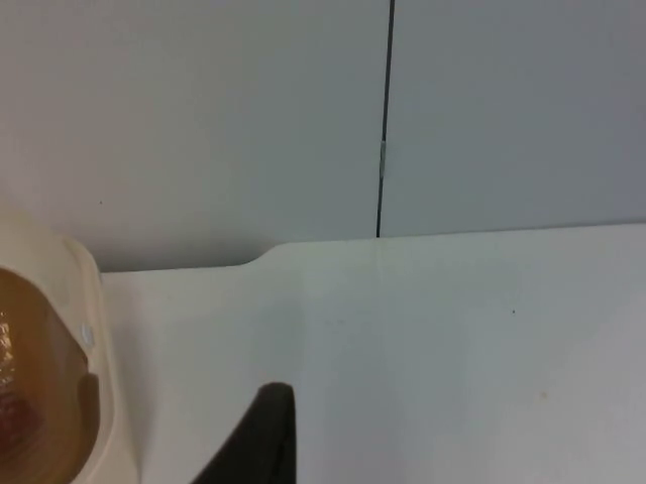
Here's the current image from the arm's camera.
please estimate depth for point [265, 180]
62.8cm
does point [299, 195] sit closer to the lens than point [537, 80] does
No
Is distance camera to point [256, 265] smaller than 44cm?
No
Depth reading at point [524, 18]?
50.4cm
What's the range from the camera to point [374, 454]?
54.1cm
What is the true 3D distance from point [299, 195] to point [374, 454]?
27.1cm
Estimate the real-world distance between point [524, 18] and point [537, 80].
6.6cm
